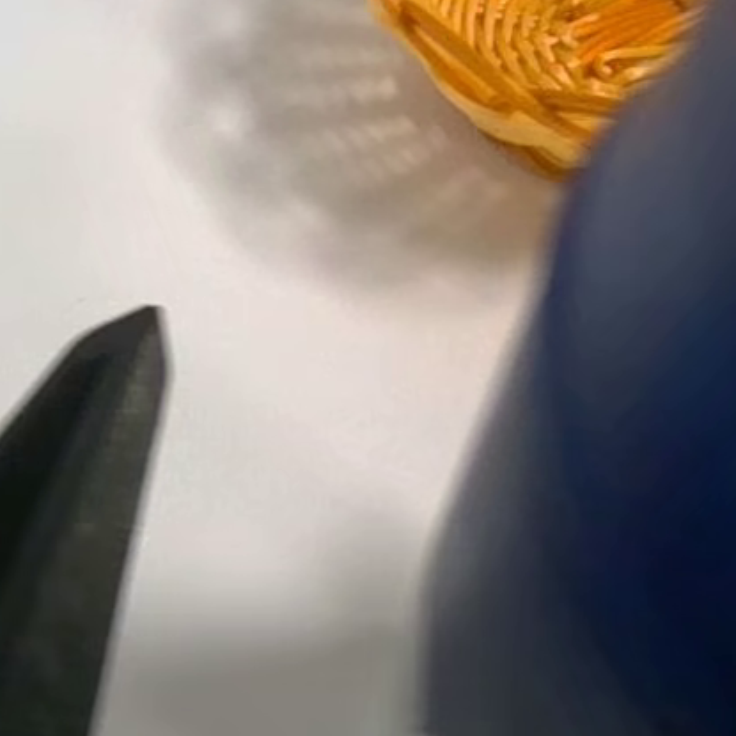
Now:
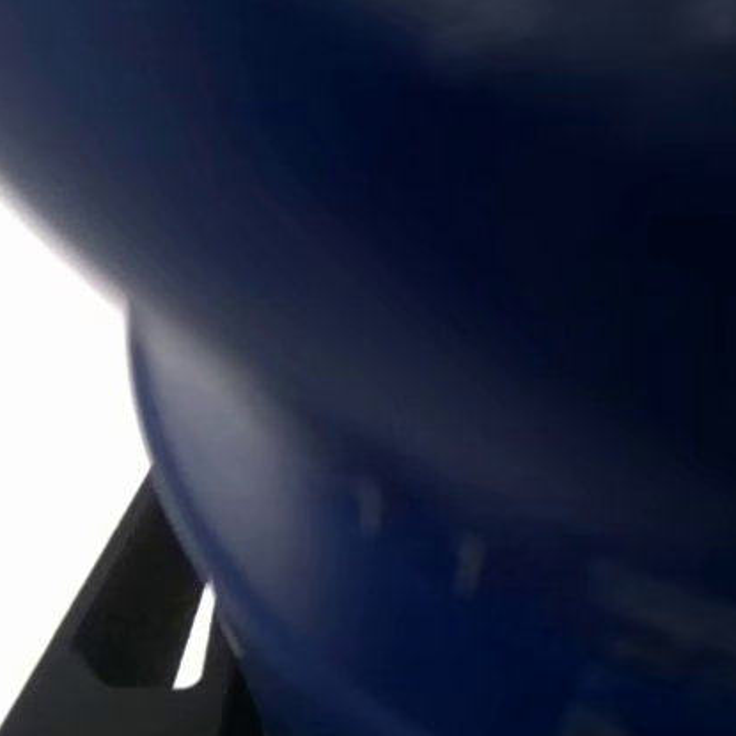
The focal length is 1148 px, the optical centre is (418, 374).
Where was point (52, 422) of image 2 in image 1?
out of view
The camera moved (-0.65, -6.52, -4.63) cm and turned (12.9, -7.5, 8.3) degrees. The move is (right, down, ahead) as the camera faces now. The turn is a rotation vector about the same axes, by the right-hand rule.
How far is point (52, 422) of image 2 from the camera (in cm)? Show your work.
In image 1: out of view, so can't triangulate
Depth by eye ~ 34.7 cm
